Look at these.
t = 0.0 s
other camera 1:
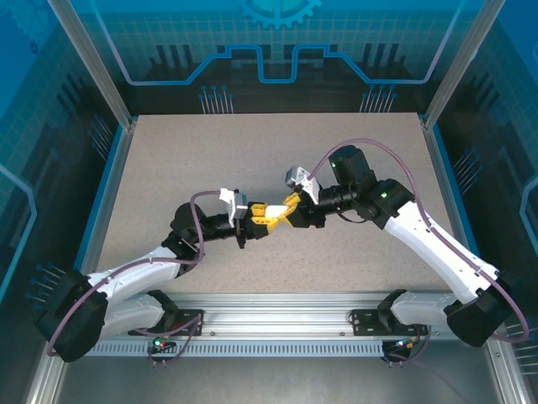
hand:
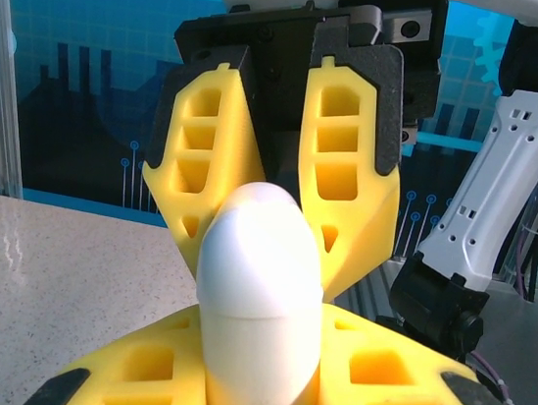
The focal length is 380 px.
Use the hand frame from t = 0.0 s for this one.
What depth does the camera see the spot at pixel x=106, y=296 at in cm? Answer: 51.2 cm.
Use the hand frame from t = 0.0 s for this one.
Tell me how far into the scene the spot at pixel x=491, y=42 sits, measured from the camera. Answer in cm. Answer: 61.1 cm.
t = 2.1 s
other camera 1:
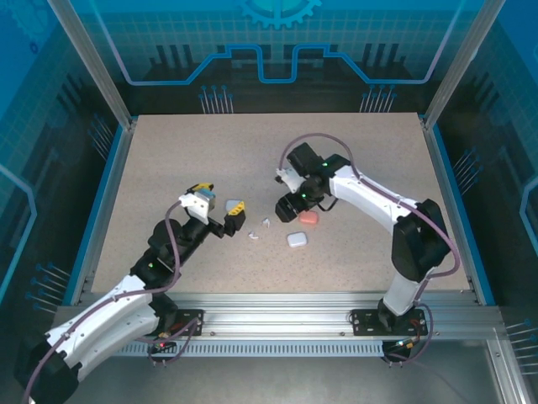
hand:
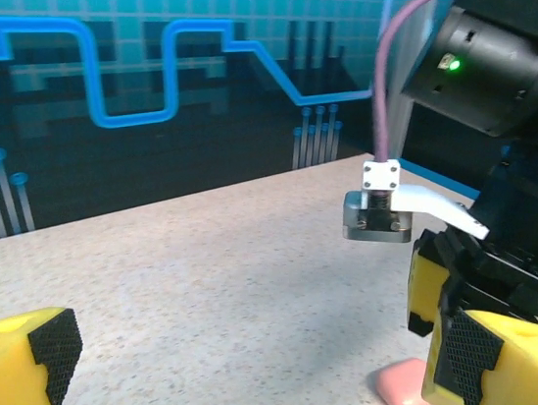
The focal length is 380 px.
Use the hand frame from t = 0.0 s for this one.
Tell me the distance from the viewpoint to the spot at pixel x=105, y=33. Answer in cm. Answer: 67.1 cm.
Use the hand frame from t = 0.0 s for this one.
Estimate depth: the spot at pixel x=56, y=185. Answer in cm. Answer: 79.2 cm.
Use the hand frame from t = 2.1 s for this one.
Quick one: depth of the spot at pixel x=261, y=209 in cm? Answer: 66.3 cm.
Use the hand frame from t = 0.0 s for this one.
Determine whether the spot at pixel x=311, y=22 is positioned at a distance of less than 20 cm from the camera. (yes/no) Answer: Yes.
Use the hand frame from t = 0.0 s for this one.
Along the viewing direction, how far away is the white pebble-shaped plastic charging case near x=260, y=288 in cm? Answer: 5.6 cm.
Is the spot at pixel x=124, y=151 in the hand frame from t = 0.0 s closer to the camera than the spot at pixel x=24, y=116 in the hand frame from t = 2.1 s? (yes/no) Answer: No.
